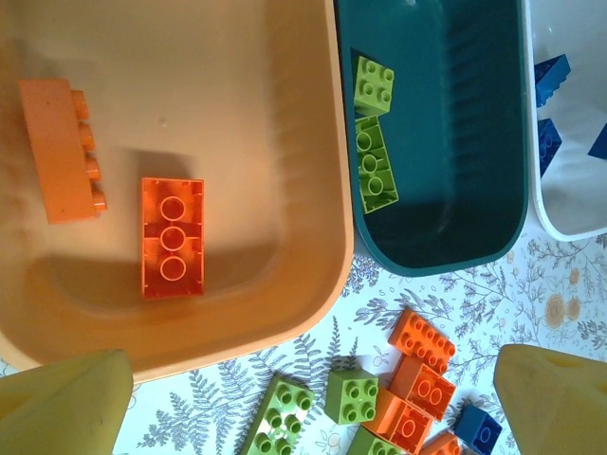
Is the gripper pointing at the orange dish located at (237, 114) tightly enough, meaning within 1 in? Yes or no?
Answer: No.
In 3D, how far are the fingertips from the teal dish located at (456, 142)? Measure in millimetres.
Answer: Looks like 280 mm.
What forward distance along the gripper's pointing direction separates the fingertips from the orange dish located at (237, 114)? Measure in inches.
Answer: Something like 6.7 in.
